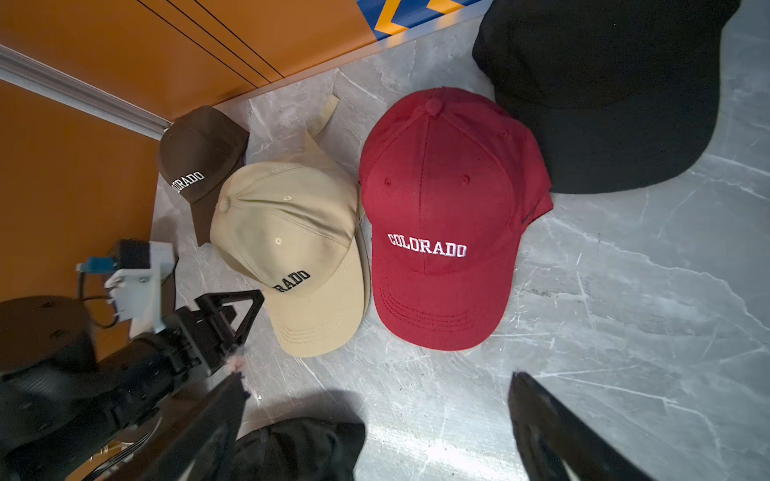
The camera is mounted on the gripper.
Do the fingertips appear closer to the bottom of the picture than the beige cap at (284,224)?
Yes

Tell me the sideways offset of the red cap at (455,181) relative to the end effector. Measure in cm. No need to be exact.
Right: 6 cm

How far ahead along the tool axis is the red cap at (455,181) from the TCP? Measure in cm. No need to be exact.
Roughly 16 cm

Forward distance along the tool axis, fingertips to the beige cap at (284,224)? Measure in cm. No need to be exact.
Roughly 22 cm

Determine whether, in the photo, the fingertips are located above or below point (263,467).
Above

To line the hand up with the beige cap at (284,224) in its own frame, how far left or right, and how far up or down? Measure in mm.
Left: 110 mm, then down: 43 mm

